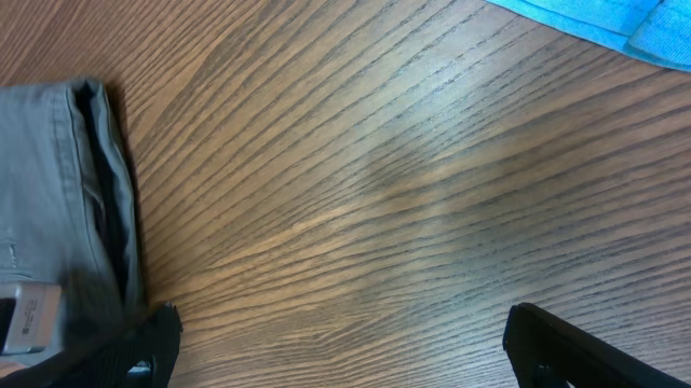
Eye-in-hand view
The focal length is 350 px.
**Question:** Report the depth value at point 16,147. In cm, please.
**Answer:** 28 cm

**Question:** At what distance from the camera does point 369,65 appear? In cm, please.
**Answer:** 18 cm

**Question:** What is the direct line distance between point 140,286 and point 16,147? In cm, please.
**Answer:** 15 cm

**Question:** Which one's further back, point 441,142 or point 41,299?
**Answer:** point 41,299

